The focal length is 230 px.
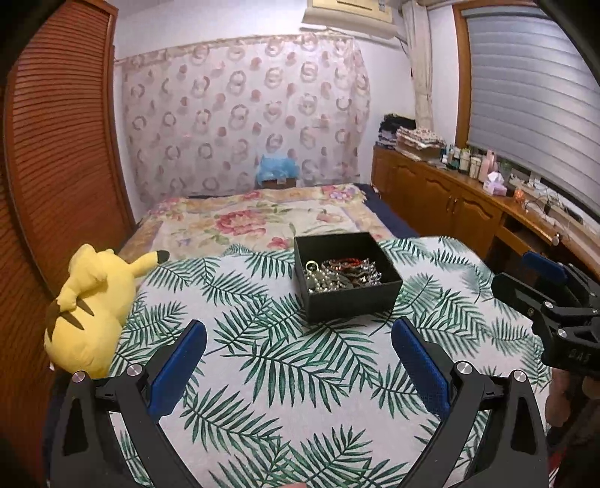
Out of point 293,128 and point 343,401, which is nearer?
point 343,401

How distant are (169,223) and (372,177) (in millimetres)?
1990

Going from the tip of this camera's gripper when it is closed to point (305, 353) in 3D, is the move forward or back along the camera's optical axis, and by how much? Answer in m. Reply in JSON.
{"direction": "forward", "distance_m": 0.130}

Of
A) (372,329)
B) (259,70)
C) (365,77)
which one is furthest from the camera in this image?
(365,77)

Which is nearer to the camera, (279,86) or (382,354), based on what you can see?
(382,354)

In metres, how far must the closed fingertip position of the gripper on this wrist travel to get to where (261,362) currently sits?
0.157

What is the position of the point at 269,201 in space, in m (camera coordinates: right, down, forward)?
(-0.179, -0.322, 1.350)

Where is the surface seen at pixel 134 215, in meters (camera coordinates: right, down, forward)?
(-1.734, -0.418, 1.938)

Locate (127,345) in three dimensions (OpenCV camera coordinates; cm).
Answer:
(-24.6, 12.8, 24.3)

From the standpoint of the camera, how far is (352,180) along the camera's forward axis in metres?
2.185

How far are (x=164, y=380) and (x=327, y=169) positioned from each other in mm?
2261

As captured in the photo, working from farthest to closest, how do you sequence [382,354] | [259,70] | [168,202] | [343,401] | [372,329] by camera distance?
[259,70] → [168,202] → [372,329] → [382,354] → [343,401]

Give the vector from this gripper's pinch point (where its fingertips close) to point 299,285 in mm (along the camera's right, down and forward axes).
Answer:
(0, 9, 212)

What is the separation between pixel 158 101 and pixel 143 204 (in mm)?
1027

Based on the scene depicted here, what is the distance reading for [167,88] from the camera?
137.5cm

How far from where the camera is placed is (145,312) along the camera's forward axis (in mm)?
298

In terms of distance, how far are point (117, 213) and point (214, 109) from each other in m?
1.263

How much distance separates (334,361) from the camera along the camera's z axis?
0.252 metres

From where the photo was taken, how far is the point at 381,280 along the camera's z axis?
339 millimetres

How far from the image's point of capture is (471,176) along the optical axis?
1296 mm

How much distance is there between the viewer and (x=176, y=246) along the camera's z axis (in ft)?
3.111

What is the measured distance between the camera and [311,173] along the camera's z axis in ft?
6.976

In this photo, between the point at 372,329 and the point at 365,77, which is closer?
the point at 372,329

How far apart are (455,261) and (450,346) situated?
221 millimetres

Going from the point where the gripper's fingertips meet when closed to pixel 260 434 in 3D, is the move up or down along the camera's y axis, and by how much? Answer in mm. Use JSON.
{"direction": "down", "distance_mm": 144}

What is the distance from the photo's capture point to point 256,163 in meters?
1.995

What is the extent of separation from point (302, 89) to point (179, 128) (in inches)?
45.35
